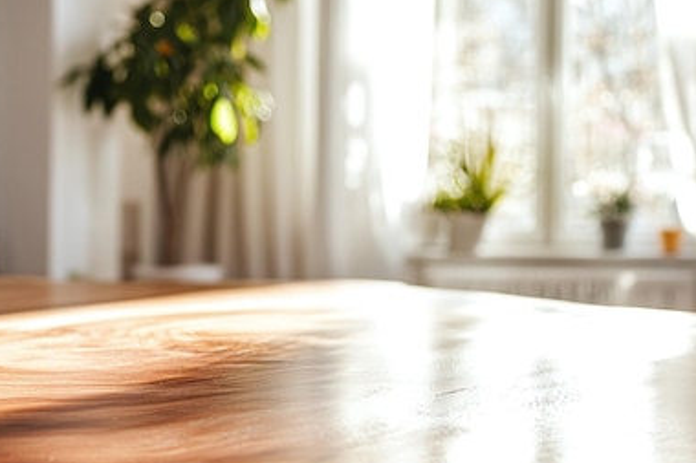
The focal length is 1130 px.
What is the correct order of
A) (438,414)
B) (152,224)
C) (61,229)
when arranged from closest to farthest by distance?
(438,414), (61,229), (152,224)

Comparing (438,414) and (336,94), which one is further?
(336,94)

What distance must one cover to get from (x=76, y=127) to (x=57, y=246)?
45cm

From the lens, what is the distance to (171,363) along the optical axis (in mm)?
738

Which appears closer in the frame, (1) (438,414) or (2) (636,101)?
(1) (438,414)

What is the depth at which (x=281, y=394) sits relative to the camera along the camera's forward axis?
1.94ft

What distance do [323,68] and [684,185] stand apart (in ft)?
4.62

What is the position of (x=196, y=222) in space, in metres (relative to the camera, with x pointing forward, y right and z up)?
(4.73, -0.63, 0.04)

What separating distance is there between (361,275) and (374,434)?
3883 mm

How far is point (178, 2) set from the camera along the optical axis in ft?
13.6

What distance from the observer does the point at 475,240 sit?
4319 millimetres

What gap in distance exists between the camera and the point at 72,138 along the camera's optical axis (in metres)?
4.17

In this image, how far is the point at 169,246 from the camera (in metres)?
4.52

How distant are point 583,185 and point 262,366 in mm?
4047

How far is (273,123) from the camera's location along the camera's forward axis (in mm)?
4618

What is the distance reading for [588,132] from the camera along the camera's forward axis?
4.62 meters

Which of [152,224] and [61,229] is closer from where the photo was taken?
[61,229]

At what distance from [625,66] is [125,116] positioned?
2.00 meters

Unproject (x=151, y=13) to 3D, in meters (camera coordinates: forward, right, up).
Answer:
(4.12, -0.71, 0.79)

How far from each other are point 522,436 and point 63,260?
150 inches

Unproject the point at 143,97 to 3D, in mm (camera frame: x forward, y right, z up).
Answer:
(3962, -713, 466)

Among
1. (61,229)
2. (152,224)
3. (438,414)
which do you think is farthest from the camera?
(152,224)

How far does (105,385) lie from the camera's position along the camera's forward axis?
62cm
